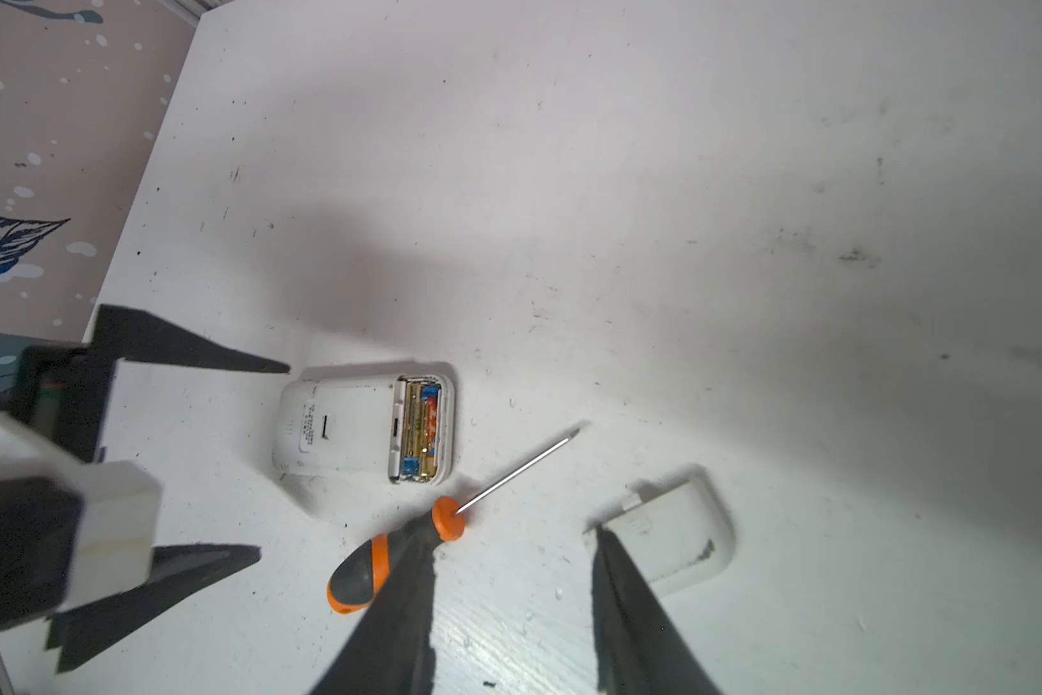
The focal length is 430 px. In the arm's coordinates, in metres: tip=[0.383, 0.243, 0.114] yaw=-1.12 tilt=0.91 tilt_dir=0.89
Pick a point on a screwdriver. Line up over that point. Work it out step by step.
Screwdriver: at (360, 576)
Spot straight below the gripper: (625, 507)
Gap right in the picture ≈ -0.125 m
Gap up in the picture ≈ -0.032 m
Picture right, in the arm's axes = (cos(yaw), sin(yaw)) = (cos(-1.12), sin(-1.12)) = (0.436, -0.900)
Picture up, in the arm's axes = (-sin(yaw), cos(yaw)) = (0.900, 0.436)
Move = gap right × picture right + gap up × picture up = -0.125 × (0.436, -0.900) + (-0.032) × (0.900, 0.436) = (-0.083, 0.099) m
New position = tip + move = (0.383, 0.243) + (-0.083, 0.099) = (0.300, 0.342) m
Distance to move = √((-0.083)² + 0.099²) = 0.129 m
Lined up before the move (within 0.02 m)? 0.129 ≥ 0.02, so no
